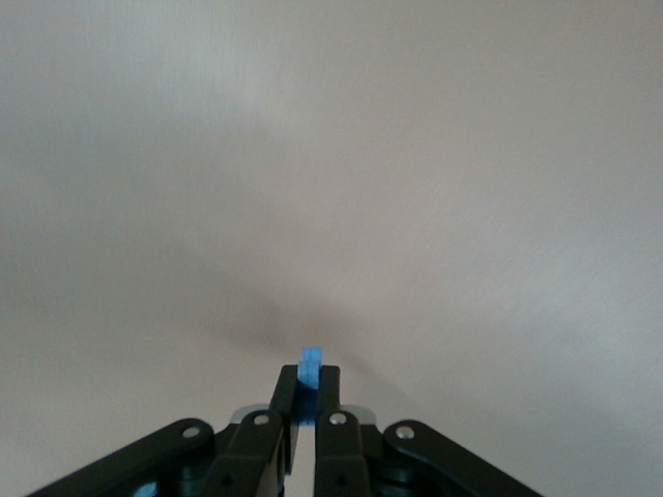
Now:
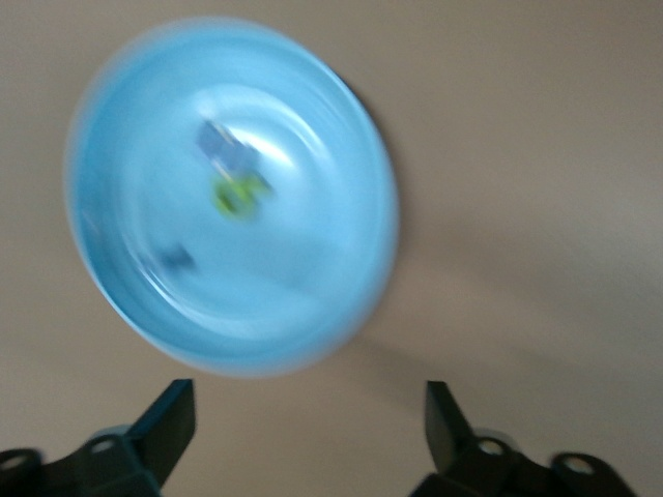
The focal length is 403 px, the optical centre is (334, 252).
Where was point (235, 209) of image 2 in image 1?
out of view
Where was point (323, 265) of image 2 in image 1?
out of view
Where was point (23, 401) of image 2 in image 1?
out of view
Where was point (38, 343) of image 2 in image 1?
out of view
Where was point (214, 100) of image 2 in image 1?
out of view
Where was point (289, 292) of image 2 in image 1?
out of view
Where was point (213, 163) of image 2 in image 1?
out of view
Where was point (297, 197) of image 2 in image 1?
out of view
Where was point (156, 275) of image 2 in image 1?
out of view
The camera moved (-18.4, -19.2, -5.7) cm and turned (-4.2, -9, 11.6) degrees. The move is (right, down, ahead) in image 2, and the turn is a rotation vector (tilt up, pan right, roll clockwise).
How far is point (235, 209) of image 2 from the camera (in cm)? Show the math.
Match in image 1: out of view, so can't triangulate
Depth: about 24.6 cm
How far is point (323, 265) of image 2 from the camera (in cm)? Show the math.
Match in image 1: out of view, so can't triangulate
Depth: about 24.2 cm
